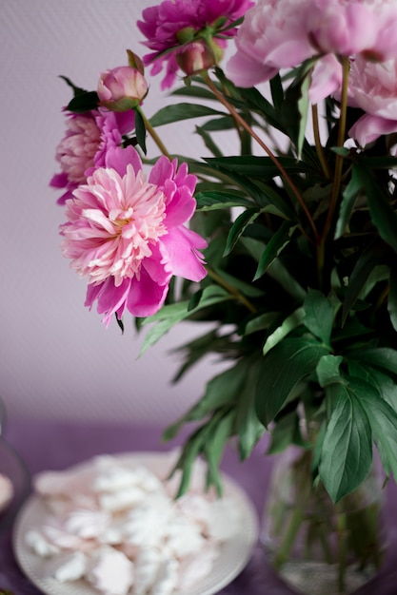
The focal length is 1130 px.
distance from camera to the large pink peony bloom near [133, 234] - 84 cm
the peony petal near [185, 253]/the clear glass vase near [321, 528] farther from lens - The clear glass vase
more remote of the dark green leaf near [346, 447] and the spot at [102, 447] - The spot at [102, 447]
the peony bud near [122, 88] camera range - 90 cm
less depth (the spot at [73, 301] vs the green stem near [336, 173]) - The green stem near [336, 173]
